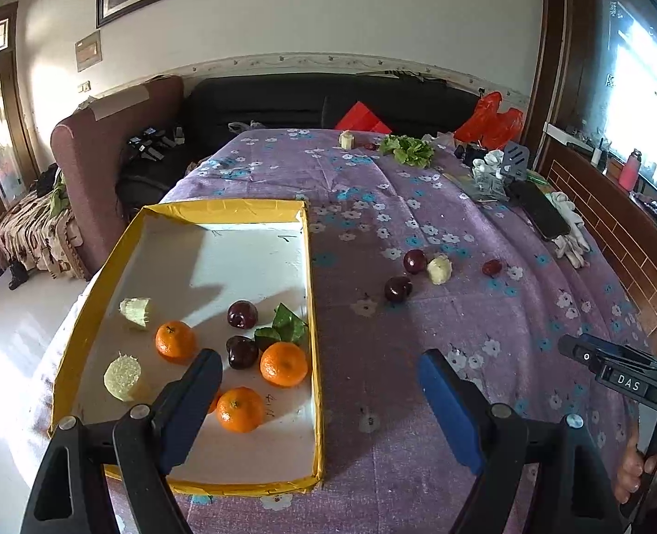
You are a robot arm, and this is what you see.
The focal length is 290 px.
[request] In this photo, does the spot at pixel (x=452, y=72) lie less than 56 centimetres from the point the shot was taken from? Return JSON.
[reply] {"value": false}
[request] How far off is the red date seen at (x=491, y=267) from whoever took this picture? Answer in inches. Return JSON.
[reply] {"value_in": 13.1}
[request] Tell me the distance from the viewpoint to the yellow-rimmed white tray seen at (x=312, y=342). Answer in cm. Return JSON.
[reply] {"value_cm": 21.1}
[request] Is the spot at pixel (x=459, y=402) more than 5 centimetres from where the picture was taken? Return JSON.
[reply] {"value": true}
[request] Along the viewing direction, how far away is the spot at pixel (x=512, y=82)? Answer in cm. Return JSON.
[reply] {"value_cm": 131.3}
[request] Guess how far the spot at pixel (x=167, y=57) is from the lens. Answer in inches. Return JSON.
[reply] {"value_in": 51.4}
